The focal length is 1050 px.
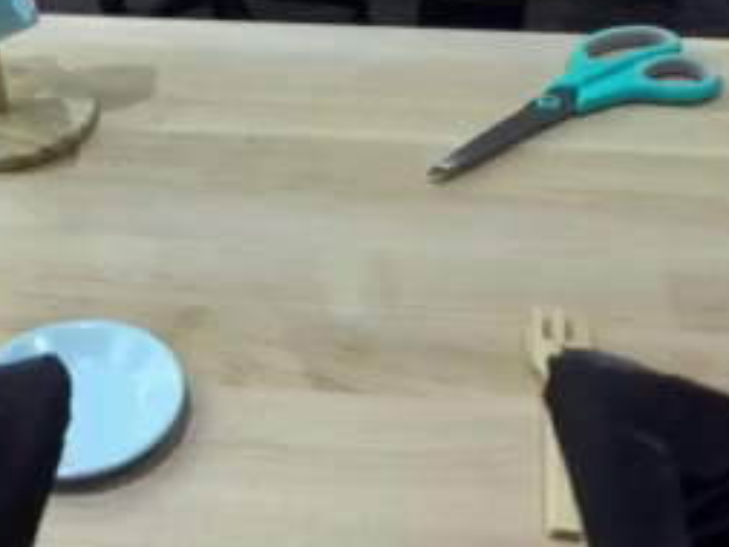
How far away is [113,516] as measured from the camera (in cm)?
34.9

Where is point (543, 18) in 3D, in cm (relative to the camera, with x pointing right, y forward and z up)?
(41.3, 250.9, 59.5)

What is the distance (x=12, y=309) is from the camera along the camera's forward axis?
1.405 ft

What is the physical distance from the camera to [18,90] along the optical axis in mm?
553

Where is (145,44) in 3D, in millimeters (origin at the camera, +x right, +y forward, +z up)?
(-129, 618, 135)

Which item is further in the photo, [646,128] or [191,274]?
[646,128]

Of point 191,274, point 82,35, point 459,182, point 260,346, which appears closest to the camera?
point 260,346

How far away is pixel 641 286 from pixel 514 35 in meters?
0.236

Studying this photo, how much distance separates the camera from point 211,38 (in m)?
0.624

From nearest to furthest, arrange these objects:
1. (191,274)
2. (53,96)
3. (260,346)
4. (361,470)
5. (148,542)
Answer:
(148,542)
(361,470)
(260,346)
(191,274)
(53,96)

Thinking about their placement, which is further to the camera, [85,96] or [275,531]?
[85,96]

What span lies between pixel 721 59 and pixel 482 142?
0.184 meters

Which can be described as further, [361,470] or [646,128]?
[646,128]

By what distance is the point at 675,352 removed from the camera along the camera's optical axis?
1.400ft

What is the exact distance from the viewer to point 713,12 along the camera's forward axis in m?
2.566

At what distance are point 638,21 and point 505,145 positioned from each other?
2.119 metres

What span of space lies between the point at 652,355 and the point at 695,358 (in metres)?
0.017

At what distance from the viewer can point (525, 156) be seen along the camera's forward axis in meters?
0.537

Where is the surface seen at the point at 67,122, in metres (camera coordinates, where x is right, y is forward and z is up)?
(-0.151, 0.528, 0.077)

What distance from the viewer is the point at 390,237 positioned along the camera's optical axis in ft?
1.572

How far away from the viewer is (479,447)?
15.06 inches

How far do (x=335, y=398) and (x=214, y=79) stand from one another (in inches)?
10.05

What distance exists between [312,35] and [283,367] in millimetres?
284
